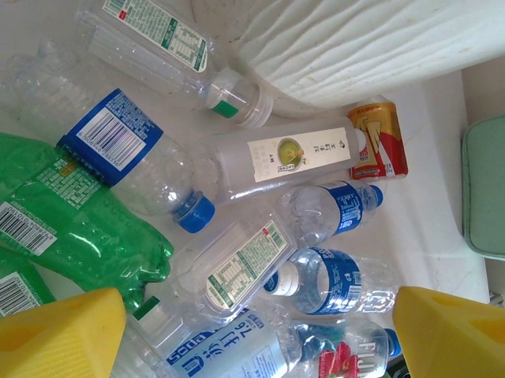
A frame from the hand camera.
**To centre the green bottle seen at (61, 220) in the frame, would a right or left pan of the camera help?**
Left.

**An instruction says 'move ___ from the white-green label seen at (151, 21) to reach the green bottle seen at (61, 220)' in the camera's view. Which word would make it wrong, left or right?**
Right.

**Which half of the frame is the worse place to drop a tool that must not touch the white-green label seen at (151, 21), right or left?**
Left.

